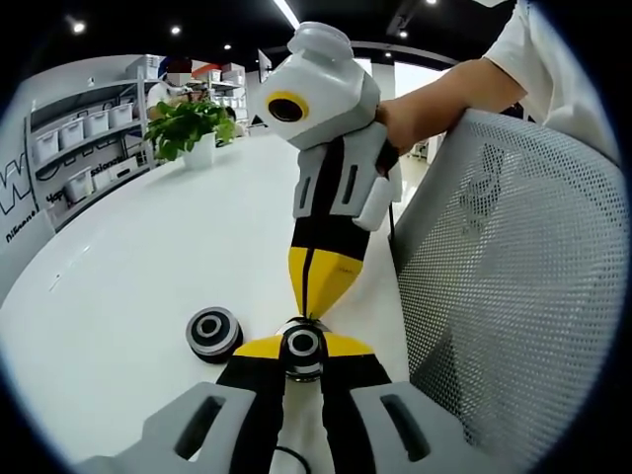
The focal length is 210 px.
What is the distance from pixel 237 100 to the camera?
358.9 centimetres

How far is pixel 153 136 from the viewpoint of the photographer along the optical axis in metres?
0.528

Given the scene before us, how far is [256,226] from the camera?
0.285 meters

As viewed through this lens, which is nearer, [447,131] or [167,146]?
[447,131]

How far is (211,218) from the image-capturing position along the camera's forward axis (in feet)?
1.039

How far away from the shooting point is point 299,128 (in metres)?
0.129

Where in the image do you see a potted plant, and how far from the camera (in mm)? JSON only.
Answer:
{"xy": [188, 125], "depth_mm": 565}

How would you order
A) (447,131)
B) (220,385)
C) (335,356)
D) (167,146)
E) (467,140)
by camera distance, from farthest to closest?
(167,146) > (447,131) > (467,140) > (335,356) > (220,385)

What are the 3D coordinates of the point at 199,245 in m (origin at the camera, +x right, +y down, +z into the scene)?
(-0.150, 0.007, 0.253)

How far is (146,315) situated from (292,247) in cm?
16.9

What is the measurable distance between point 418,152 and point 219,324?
5211 mm

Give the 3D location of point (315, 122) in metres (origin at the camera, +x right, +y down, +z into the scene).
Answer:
(0.003, -0.076, 0.121)

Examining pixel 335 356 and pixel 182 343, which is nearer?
pixel 335 356

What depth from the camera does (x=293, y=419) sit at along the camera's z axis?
9.2cm

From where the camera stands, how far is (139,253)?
243 mm

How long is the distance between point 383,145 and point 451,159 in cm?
12.4

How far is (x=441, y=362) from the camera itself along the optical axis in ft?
0.374

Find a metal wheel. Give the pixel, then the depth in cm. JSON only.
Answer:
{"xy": [302, 346], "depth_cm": 12.5}

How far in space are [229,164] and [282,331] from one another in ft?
2.253
